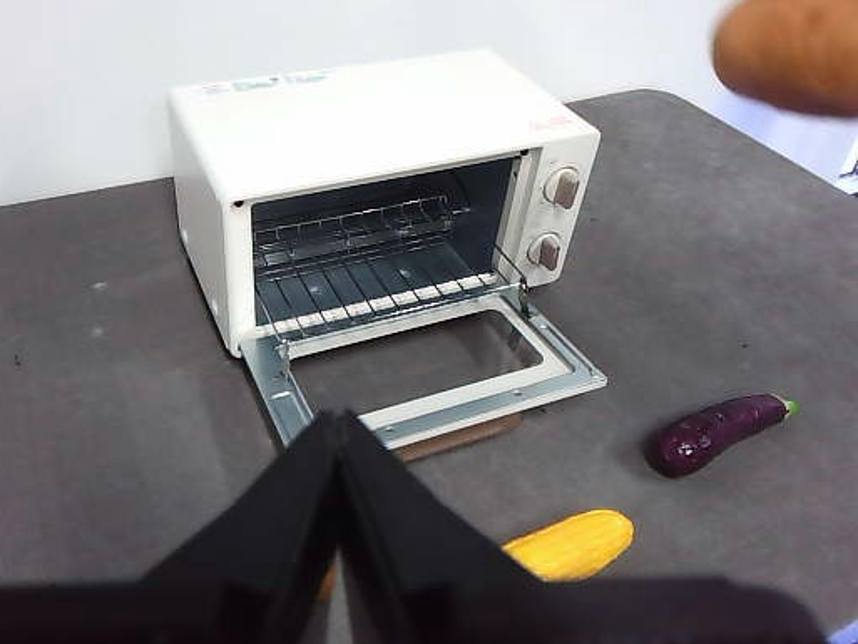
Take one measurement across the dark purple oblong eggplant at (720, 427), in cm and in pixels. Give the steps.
Physical size: about 3.7 cm
Edges: (708, 406), (730, 445)
Apparent size = sqrt((730 - 708)^2 + (445 - 406)^2) = 45 px
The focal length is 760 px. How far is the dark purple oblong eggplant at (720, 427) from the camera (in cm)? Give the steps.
Depth = focal length * physical size / apparent size = 760 * 3.7 / 45 = 62.5 cm
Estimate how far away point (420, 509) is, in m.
0.093
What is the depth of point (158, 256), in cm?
85.2
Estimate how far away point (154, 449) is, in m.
0.646
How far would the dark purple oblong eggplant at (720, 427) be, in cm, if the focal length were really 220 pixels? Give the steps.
Depth = focal length * physical size / apparent size = 220 * 3.7 / 45 = 18.1 cm
